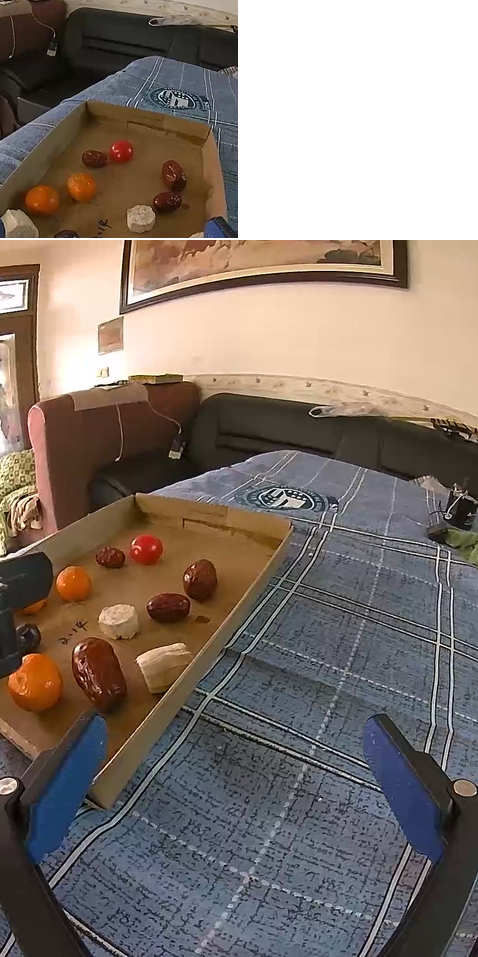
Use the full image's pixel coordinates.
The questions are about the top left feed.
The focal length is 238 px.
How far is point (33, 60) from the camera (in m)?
1.43
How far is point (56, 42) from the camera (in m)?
1.59
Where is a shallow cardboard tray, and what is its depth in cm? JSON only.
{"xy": [215, 181], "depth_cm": 25.2}
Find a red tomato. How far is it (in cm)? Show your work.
Position in the image: (122, 151)
Endpoints: (108, 151), (133, 151)
Apparent size = 133 − 108 = 25 px
Physical size ≈ 3.1 cm
Depth = focal length × physical size / apparent size = 238 × 3.1 / 25 = 29.5 cm
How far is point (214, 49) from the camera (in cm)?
122.1
